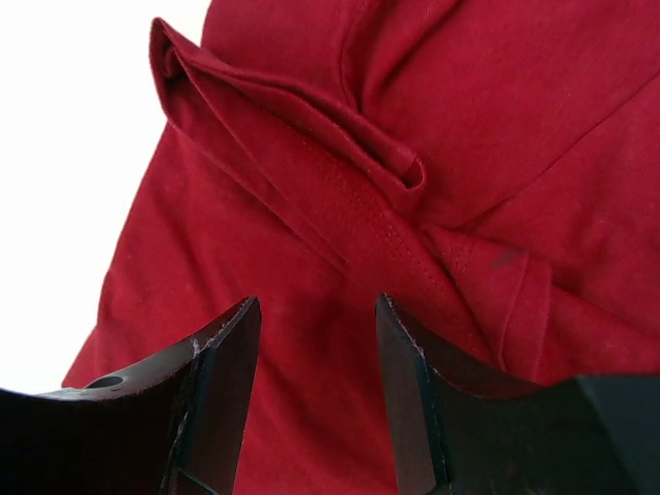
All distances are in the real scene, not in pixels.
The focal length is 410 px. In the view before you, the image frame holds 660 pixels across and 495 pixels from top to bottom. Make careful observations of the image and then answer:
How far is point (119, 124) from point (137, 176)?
0.091 ft

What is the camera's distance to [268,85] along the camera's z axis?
15.1 cm

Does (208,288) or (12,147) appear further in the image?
(12,147)

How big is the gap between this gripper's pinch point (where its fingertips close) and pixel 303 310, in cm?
2.6

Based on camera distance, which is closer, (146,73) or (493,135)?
(493,135)

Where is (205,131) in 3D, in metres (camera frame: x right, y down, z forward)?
(-0.052, -0.049, 0.167)

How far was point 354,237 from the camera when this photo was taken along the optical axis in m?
0.158

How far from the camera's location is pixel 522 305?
0.144 m

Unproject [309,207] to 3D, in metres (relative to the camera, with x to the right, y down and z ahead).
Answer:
(-0.009, -0.017, 0.160)

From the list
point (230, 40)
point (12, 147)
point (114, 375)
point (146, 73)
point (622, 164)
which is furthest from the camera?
point (12, 147)

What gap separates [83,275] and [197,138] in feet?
0.391

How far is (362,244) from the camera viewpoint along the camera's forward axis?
158mm

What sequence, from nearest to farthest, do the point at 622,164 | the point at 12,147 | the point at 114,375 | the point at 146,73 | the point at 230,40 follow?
the point at 114,375
the point at 622,164
the point at 230,40
the point at 146,73
the point at 12,147

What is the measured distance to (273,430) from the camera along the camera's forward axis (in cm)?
18.0

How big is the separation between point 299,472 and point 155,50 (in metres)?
0.188

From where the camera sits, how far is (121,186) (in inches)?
8.21

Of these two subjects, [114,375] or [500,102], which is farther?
[500,102]

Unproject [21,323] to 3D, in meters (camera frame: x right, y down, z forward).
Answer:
(-0.191, 0.045, 0.247)

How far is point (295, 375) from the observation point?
0.582 feet

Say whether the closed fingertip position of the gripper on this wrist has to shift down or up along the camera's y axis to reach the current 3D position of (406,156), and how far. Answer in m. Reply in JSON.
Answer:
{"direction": "up", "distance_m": 0.053}

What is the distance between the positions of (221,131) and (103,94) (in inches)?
3.31

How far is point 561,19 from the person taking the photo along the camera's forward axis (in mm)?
131

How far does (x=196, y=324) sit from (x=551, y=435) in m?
0.172

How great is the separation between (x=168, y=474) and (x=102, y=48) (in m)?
0.209

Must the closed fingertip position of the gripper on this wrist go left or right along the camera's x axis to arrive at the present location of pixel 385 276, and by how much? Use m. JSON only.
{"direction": "right", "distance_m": 0.026}

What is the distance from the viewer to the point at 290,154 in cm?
15.9

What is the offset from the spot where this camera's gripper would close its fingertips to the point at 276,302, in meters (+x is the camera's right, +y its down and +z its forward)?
(-0.018, 0.003, 0.026)
